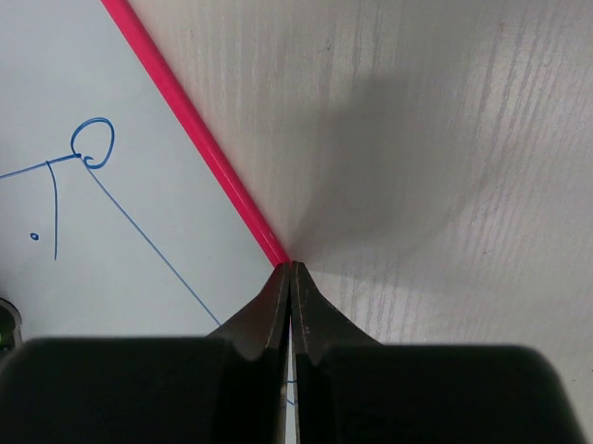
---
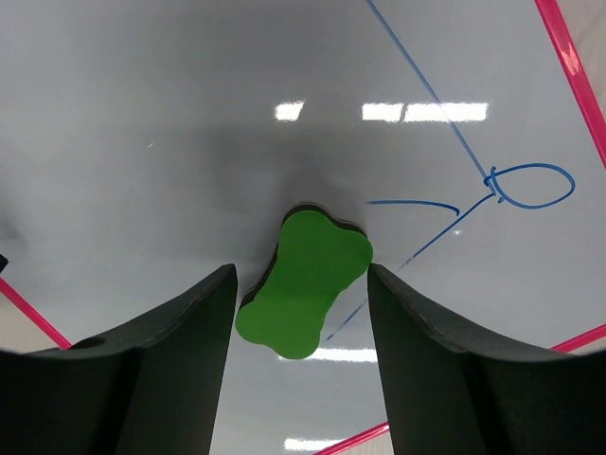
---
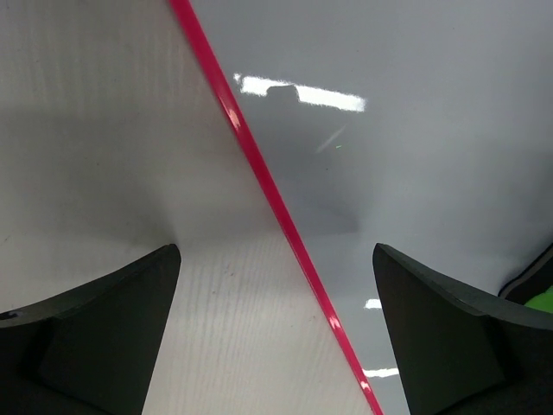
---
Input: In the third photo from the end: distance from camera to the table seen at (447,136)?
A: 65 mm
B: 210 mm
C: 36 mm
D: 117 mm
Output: D
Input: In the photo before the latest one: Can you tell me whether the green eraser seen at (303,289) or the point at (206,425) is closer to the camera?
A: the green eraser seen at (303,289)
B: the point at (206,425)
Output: B
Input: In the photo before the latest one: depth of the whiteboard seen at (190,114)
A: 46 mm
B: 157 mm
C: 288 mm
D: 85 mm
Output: B
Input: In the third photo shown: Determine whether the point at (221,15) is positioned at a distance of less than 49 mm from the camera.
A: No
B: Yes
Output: A
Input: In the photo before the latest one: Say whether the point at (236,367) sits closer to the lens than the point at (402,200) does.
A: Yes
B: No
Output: B
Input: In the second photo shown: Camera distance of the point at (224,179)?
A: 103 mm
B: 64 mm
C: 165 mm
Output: C
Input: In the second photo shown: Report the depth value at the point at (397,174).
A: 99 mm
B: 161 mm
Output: B
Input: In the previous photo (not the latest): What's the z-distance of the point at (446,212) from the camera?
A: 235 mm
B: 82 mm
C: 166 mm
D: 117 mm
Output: C
